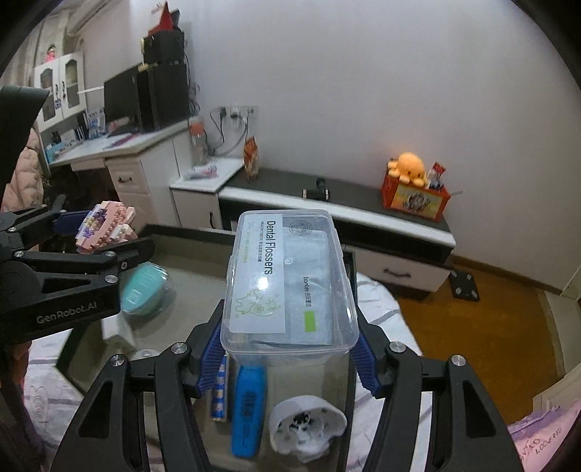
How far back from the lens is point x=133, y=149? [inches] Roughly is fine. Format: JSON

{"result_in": 30}

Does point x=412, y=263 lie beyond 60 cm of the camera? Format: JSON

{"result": true}

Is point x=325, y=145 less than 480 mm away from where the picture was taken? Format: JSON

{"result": false}

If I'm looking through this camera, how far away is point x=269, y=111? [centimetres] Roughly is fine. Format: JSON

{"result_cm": 104}

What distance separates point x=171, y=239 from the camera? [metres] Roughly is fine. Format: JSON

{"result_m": 0.28}

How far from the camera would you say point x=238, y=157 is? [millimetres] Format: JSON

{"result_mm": 1272}

